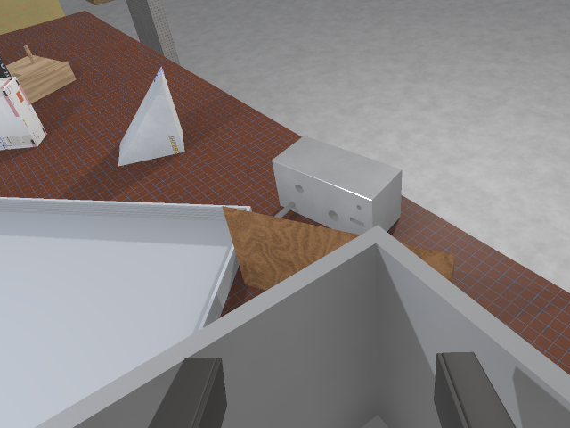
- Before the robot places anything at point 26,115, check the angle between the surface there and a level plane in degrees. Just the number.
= 90
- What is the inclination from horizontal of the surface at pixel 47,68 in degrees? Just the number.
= 2
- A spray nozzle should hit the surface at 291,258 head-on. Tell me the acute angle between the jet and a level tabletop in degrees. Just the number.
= 0
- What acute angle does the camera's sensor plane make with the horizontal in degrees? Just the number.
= 49
